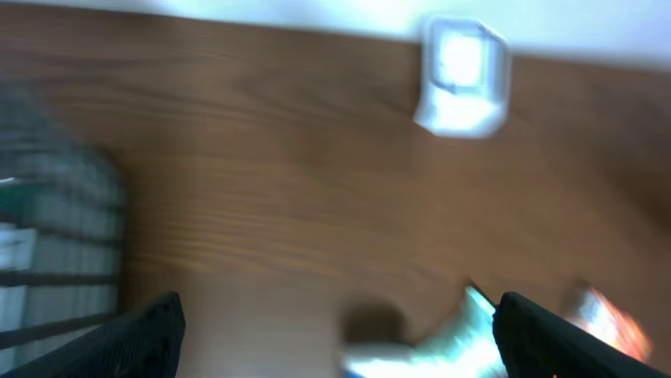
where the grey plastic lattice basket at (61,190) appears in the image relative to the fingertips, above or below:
Above.
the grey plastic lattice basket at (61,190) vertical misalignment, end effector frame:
9 cm down.
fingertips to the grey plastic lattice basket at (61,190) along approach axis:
26 cm.
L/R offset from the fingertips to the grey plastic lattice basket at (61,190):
31 cm to the left.
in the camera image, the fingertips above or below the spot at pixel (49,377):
Above.
